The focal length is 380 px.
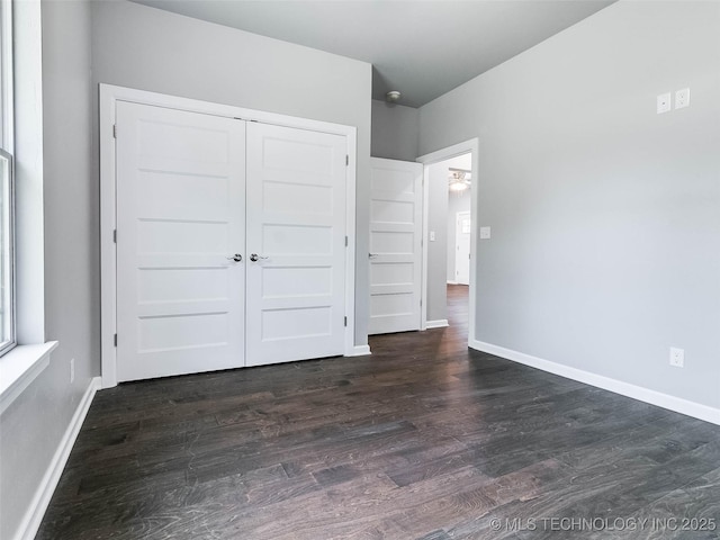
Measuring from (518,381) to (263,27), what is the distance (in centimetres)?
344

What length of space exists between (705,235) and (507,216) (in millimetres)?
1515

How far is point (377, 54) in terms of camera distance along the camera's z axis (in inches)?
136

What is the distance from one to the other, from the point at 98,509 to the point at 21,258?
38.5 inches

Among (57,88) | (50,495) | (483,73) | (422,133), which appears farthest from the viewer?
(422,133)

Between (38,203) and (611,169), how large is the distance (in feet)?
11.0

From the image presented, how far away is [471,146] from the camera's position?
3988 mm

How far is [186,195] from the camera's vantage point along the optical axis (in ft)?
9.68

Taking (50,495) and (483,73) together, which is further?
(483,73)

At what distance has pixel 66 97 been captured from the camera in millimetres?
1944

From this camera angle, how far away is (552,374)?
3166 millimetres

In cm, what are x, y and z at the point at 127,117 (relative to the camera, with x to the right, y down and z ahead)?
(-169, -111, 277)

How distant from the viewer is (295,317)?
342 cm

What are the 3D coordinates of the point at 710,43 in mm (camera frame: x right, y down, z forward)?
(2085, -1349, 2268)

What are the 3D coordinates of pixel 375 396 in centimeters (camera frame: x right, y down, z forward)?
(10, 87, 263)

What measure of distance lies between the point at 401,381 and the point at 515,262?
158cm

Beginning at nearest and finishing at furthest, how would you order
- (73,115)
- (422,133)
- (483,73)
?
1. (73,115)
2. (483,73)
3. (422,133)

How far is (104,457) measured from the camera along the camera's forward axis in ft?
5.91

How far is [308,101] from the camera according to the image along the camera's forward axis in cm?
337

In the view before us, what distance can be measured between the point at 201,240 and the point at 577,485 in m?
2.83

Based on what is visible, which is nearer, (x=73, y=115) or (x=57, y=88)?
(x=57, y=88)

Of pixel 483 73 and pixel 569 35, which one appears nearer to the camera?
pixel 569 35

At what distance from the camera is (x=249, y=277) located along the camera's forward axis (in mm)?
3193
